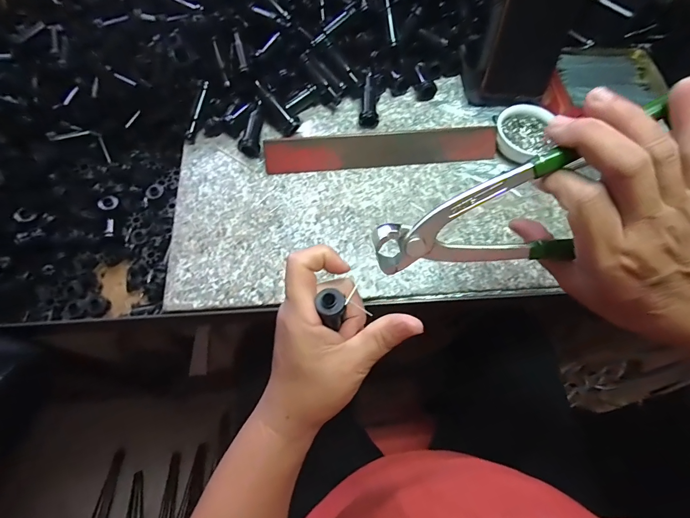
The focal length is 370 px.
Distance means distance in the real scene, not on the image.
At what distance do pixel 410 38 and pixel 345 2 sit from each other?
0.091 meters

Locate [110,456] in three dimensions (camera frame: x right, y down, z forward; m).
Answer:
(-0.618, 0.519, 0.965)

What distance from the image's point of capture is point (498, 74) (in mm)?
492

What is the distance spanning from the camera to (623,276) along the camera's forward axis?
201 millimetres

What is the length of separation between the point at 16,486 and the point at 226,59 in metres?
1.059

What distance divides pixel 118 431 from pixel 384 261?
1.076 m

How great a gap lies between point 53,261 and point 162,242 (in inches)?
4.13

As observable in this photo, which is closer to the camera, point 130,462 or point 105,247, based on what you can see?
point 105,247

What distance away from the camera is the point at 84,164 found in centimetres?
39.7

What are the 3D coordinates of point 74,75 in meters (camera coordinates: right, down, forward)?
(-0.293, -0.199, 0.397)

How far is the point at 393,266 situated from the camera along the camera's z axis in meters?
0.232

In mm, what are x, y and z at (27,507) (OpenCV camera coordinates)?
(-767, 599, 885)

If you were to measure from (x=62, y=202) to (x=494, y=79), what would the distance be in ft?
1.769

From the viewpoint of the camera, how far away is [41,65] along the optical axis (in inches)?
15.28

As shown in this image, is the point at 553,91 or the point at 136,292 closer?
the point at 136,292

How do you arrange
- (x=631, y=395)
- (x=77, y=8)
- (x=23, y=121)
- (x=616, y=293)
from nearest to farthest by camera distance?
(x=616, y=293), (x=23, y=121), (x=77, y=8), (x=631, y=395)

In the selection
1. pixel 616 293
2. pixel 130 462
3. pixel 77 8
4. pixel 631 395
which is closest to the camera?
pixel 616 293

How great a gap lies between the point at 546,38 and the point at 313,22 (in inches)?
11.12

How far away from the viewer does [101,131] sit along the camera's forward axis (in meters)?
0.417

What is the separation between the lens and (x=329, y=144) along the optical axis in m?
0.408

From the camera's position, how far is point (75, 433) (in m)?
0.920

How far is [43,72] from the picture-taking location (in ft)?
1.272

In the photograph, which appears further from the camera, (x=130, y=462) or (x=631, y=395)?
(x=130, y=462)
